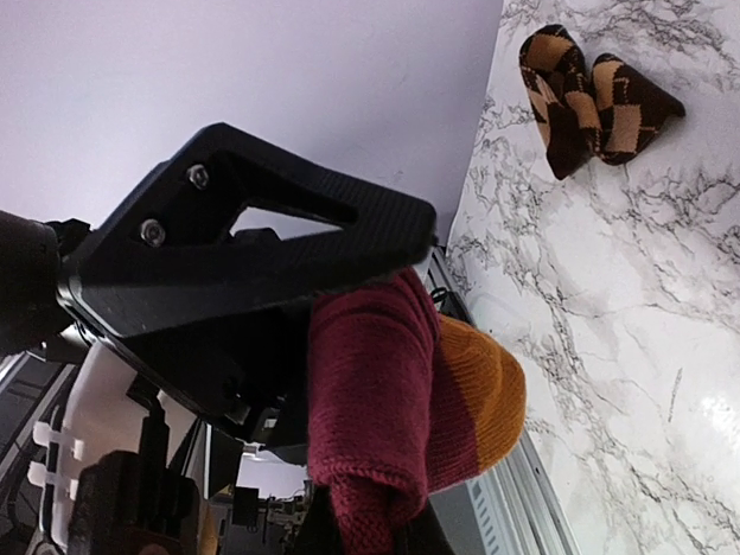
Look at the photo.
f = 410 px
**Question:** what is distance between the spot at column 191, row 403 and the spot at column 259, row 512
[cm]
**Answer:** 372.8 cm

**Question:** How far apart, point to point, are the spot at column 484, row 284 and the spot at column 211, row 161? [cm]
**Answer:** 37.5 cm

**Question:** From this vantage point, how far off is the spot at column 484, row 284? [cm]
**Answer:** 43.5 cm

**Question:** Camera distance of the spot at column 211, row 161? [cm]
**Answer:** 10.1 cm

**Question:** How distant is the spot at column 402, row 426 from the spot at column 101, row 81? [cm]
**Answer:** 65.9 cm

